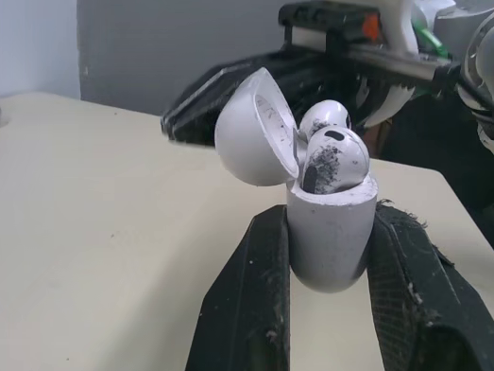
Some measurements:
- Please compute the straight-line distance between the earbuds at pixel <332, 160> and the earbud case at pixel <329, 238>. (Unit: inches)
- 0.6 in
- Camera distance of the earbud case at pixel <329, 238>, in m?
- 0.079 m
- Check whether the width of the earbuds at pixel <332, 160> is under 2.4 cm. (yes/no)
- Yes
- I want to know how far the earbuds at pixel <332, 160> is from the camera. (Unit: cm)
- 7.8 cm
